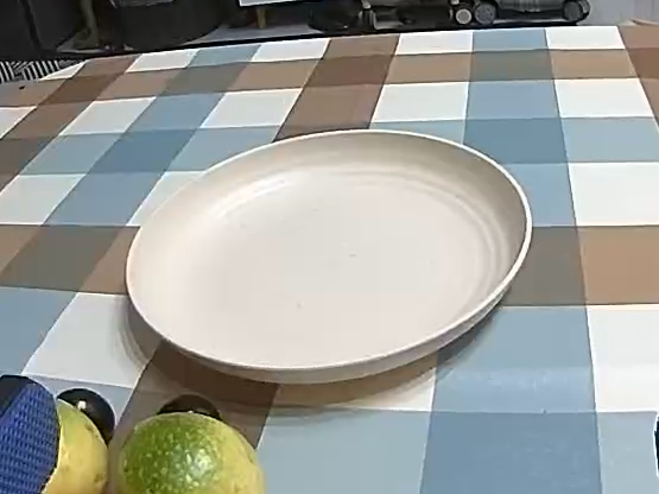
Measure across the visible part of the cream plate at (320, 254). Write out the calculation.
Real size ≈ 19.3 cm
Opposite edges: (129, 290), (529, 223)
Size in pixels = sqrt((529 - 129)^2 + (290 - 223)^2) = 406 px
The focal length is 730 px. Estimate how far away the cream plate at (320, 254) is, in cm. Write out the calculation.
Depth = focal length * real size / size in pixels = 730 * 19.3 / 406 = 34.7 cm
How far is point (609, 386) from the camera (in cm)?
27.4
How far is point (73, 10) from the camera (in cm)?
226.9
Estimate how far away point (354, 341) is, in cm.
31.3
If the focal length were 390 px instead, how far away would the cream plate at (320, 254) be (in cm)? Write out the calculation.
Depth = focal length * real size / size in pixels = 390 * 19.3 / 406 = 18.5 cm
